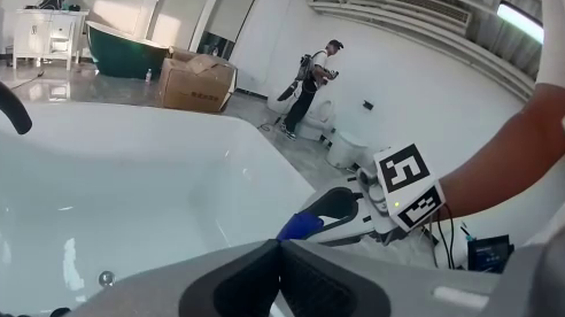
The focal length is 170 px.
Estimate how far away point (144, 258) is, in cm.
56.9
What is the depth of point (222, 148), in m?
0.860
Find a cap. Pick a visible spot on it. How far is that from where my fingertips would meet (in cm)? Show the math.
Where the fingertips would meet: pixel (291, 236), depth ≈ 11.0 cm
Cap: pixel (299, 226), depth ≈ 23.1 cm
Ahead = object depth - fingertip depth = 23.1 - 11.0 = 12.1 cm
Right of the fingertips ≈ 1.9 cm
Down from the fingertips ≈ 4.4 cm
Total distance = sqrt(ahead^2 + right^2 + down^2) = sqrt(12.1^2 + 1.9^2 + 4.4^2) = 13.0 cm
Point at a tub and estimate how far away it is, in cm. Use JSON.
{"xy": [141, 175], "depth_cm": 68.3}
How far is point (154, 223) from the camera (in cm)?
71.2
